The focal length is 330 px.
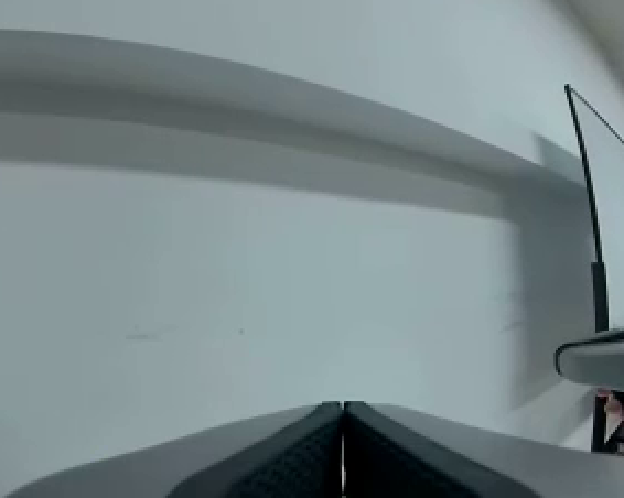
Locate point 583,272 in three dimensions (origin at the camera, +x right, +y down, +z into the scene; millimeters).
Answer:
(1290, 124, 1304)

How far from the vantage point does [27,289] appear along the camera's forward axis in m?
0.458

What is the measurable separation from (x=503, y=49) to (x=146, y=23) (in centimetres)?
110.3

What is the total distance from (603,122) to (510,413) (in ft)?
3.751

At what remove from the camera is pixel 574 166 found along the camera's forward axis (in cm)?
107.1

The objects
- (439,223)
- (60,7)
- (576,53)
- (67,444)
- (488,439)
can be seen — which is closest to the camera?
(488,439)

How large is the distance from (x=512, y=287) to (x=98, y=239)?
1153 millimetres

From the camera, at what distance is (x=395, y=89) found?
0.642 metres

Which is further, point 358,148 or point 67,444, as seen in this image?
point 358,148

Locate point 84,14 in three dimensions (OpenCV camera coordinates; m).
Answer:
(-0.347, -0.346, 0.383)

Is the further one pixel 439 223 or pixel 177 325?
pixel 439 223

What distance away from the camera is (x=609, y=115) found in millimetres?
1576

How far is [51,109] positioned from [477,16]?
1.210 meters

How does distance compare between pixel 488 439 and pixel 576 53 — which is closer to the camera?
pixel 488 439

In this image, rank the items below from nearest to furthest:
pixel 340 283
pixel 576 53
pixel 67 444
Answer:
pixel 67 444 → pixel 340 283 → pixel 576 53

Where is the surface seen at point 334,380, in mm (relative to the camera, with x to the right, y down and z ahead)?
(44, 279, 681)

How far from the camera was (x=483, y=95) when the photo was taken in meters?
0.806

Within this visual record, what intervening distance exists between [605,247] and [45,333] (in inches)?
51.57

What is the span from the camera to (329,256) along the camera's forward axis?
0.708 m

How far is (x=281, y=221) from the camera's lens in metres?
0.669

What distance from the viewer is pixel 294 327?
658 millimetres

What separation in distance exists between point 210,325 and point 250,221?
0.683ft

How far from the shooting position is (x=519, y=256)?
3.412 ft
